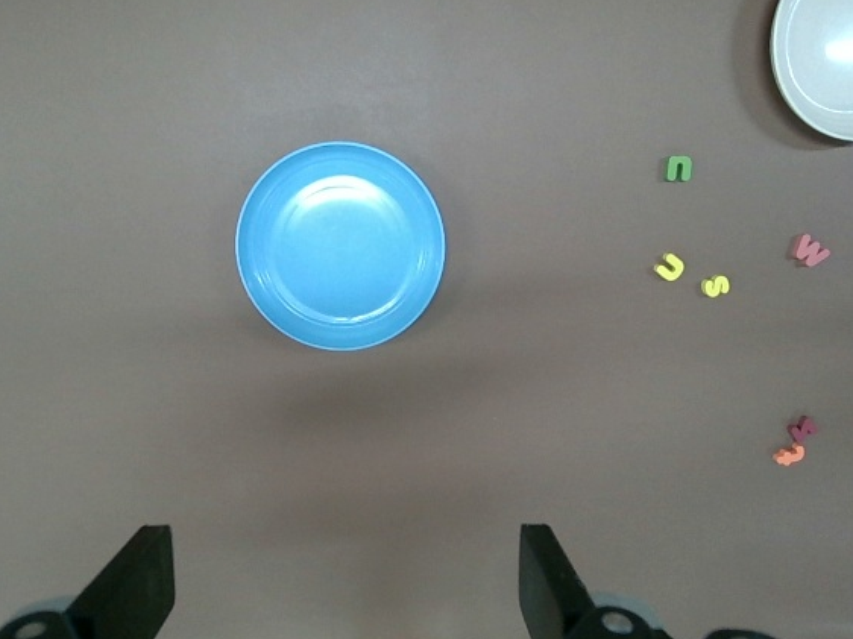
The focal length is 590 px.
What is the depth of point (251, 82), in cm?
54.5
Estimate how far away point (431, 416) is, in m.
0.62
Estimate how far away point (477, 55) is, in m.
0.55
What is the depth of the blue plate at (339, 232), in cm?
56.1
